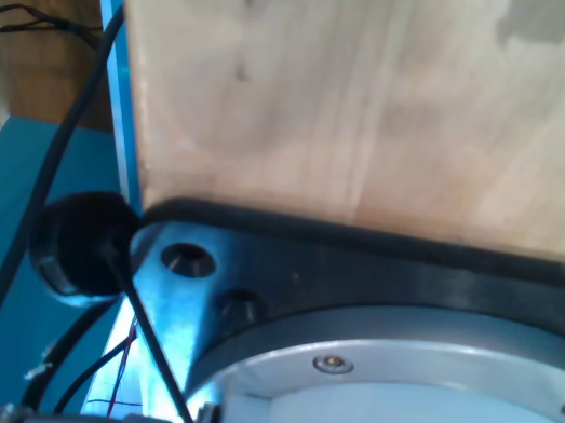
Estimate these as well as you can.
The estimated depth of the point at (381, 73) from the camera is 10.8 cm.
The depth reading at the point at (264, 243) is 13.3 cm.
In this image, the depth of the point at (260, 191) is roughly 13.0 cm.
